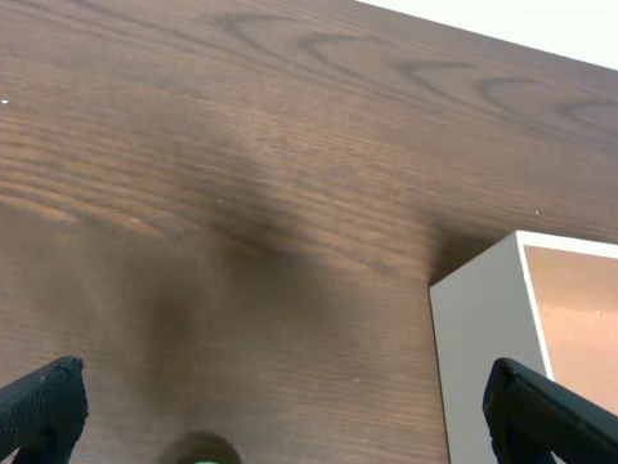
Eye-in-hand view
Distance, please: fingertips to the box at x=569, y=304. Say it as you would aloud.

Thirty-five centimetres

